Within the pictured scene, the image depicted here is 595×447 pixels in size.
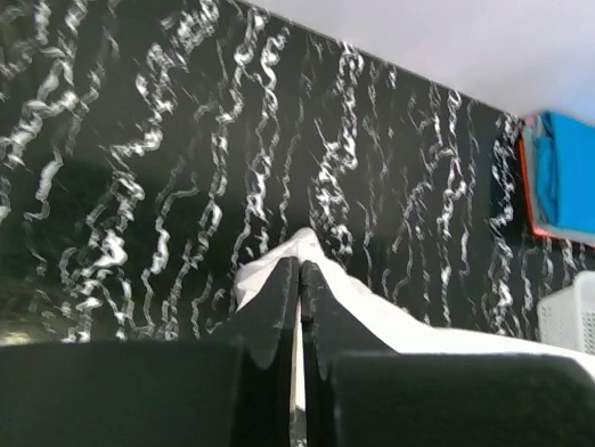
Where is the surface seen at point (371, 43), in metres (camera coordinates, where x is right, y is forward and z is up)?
(0.121, 0.717, 0.295)

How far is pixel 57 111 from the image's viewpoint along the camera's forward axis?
531mm

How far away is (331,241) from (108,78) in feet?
1.192

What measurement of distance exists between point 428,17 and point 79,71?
489 mm

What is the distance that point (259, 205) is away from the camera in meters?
0.603

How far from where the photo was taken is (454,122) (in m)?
0.778

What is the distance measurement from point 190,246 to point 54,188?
0.169m

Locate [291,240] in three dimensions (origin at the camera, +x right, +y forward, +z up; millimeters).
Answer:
(-8, 609, -22)

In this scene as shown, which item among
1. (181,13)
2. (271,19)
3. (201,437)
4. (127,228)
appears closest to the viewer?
(201,437)

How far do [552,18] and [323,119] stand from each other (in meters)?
0.353

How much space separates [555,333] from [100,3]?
2.732ft

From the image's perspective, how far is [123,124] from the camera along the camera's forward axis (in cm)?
55.8

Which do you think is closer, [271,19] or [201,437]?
[201,437]

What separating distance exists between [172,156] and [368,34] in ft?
1.215

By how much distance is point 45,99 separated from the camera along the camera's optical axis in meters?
0.528

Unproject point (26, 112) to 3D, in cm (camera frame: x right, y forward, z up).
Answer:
(-31.6, 51.8, 13.0)

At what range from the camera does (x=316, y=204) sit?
636mm

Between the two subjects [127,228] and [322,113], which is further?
[322,113]

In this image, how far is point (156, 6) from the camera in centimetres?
61.0

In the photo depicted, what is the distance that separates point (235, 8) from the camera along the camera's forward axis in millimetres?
657

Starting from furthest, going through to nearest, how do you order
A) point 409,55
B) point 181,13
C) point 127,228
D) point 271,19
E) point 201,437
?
point 409,55 > point 271,19 > point 181,13 > point 127,228 > point 201,437

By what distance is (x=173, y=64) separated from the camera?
601 millimetres
